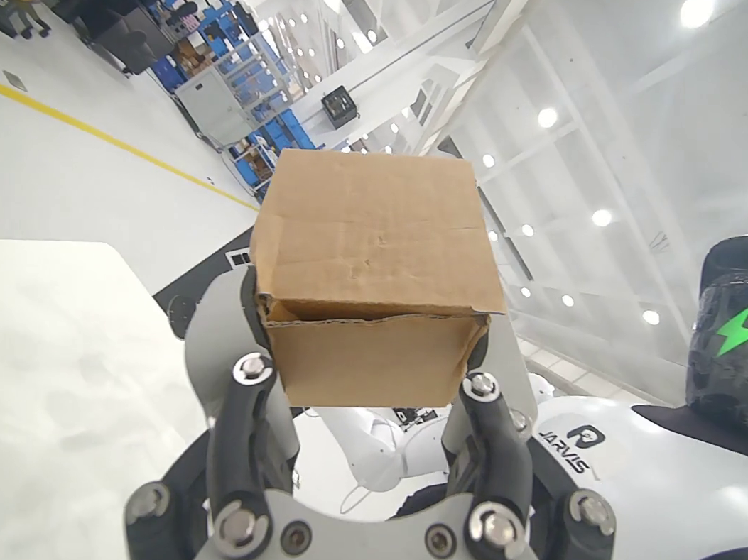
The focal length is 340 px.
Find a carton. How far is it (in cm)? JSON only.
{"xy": [376, 266], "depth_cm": 10.6}
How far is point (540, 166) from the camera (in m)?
7.14
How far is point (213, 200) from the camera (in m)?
4.26
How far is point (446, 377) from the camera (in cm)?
12.8
